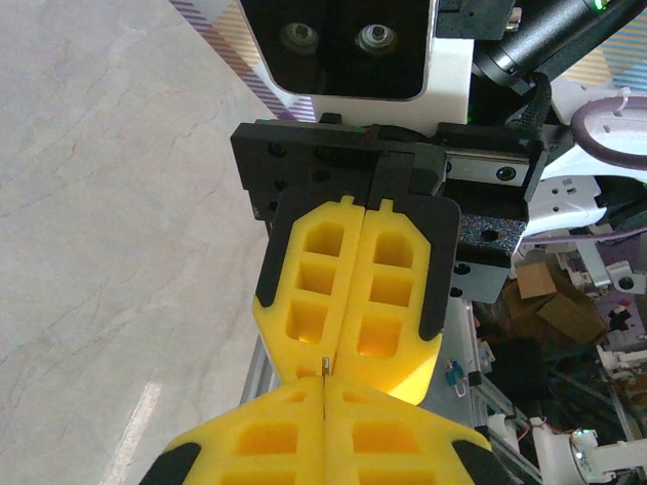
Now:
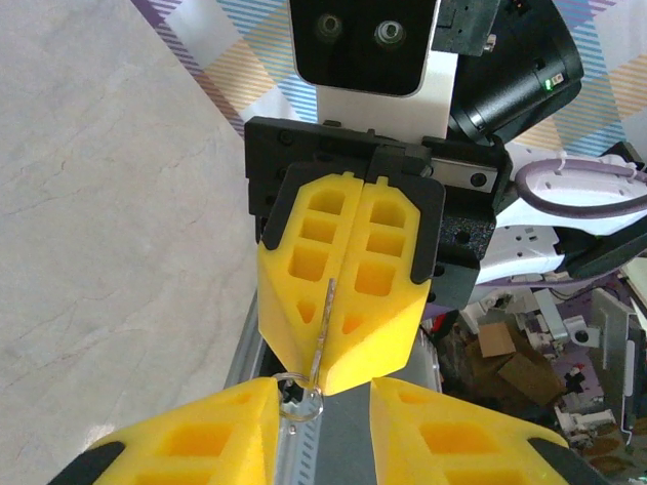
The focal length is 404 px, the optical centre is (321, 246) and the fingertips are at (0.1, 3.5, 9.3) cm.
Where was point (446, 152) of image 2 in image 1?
[467, 142]
